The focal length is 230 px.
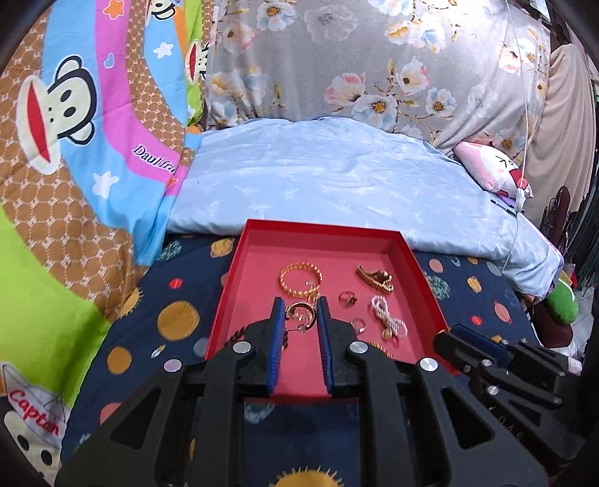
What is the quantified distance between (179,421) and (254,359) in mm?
37

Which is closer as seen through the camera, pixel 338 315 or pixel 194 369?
pixel 194 369

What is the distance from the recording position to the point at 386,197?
0.475m

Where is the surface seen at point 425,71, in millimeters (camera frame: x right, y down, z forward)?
(564, -772, 702)

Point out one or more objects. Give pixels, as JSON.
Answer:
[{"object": "hoop earring", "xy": [301, 311]}]

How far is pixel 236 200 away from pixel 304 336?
262 mm

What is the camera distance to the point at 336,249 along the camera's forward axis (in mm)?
359

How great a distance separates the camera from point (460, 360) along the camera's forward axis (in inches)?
4.17

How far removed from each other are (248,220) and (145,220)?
0.167 metres

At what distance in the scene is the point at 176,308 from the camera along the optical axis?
0.250m

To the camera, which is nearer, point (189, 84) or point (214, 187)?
point (214, 187)

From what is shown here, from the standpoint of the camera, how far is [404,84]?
2.545 ft

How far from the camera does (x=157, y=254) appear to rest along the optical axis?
0.323m

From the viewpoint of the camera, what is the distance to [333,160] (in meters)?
0.633

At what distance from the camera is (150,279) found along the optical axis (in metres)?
0.282

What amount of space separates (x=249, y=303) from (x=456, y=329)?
225mm

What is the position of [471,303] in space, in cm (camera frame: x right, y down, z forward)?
(28.1, 9.7, 29.1)

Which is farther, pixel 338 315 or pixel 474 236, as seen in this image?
pixel 474 236
